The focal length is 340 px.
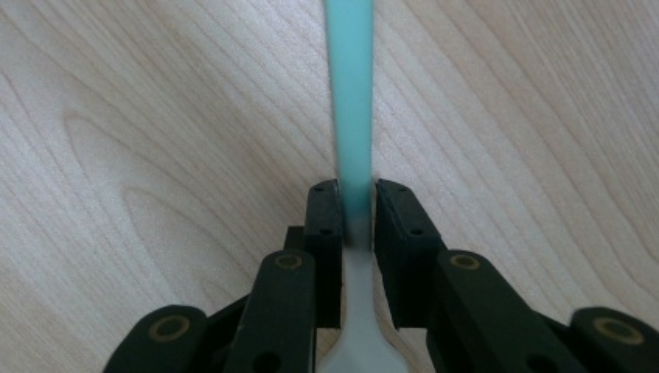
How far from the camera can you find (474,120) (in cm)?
11.2

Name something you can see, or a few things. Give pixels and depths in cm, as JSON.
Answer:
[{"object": "utensil handle", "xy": [352, 117], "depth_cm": 10.6}]

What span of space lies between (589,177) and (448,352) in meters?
0.090

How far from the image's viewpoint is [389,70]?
4.28 inches

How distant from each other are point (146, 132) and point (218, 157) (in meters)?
0.024

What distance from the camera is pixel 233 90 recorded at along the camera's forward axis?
0.107 metres

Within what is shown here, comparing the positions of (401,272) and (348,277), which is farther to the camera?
(348,277)

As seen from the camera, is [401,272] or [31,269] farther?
[31,269]

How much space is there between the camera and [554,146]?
0.114 m

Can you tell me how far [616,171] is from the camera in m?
0.116

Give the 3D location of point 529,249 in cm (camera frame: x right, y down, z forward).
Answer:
(7.0, 2.2, 11.8)

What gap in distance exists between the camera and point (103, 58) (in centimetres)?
10.4

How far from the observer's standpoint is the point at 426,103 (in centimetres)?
11.0

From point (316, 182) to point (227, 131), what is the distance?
3.3 centimetres

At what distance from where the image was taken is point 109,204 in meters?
0.110

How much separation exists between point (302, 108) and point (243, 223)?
0.139 ft

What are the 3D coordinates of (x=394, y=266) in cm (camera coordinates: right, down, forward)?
(1.5, 1.9, 7.8)
